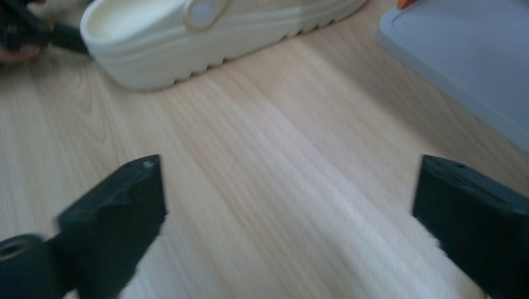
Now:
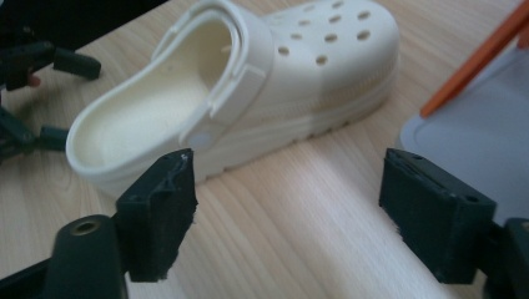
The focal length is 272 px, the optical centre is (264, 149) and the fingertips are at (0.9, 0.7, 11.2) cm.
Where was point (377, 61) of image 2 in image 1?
out of view
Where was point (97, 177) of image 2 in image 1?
[107, 48]
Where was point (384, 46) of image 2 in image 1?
out of view
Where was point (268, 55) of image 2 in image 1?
out of view
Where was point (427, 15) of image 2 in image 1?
out of view
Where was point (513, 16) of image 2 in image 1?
out of view
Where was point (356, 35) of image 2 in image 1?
out of view
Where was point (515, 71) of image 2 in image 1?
out of view
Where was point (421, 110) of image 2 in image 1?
[398, 2]
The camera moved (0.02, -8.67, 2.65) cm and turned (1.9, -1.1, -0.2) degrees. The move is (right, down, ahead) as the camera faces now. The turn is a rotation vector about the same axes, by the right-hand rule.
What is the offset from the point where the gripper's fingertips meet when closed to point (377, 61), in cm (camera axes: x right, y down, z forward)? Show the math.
In image 1: out of view, so can't triangulate
Estimated depth ≈ 18.6 cm
Right of the camera = (x - centre x) × depth / focal length = (377 - 264) × 18.6 / 272 = 7.7 cm
Down from the camera = (y - centre y) × depth / focal length = (61 - 149) × 18.6 / 272 = -6.0 cm
Offset = (right, down, depth) - fingertips = (7.7, -6.0, 18.6) - (0.9, 0.7, 11.2) = (6.8, -6.7, 7.4) cm
Would closing now pinch that exact spot? no
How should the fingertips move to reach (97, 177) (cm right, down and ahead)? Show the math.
In image 1: (107, 48)
Lens distortion: small
Corrected for the turn = (107, 48) rotated by (-1.9, 1.1, 0.2) degrees = (116, 59)
Disparity in y = 59 - 177 = -118 px
Pixels from centre = 59 - 149 = -90 px
Depth = (focal length × move down - pixels from centre × move ahead) / disparity = (272 × (-8.67) - (-90) × 2.65) / (-118) = (-2358.24 - (-238.5)) / (-118) = -2119.74 / (-118) = 18.0 cm
Right of the camera = (x - centre x) × depth / focal length = (97 - 264) × 18.0 / 272 = -11.1 cm
Down from the camera = (y - centre y) × depth / focal length = (177 - 149) × 18.0 / 272 = 1.9 cm
Offset = (right, down, depth) - fingertips = (-11.1, 1.9, 18.0) - (0.9, 0.7, 11.2) = (-12.0, 1.2, 6.8) cm
Would closing now pinch that exact spot? no
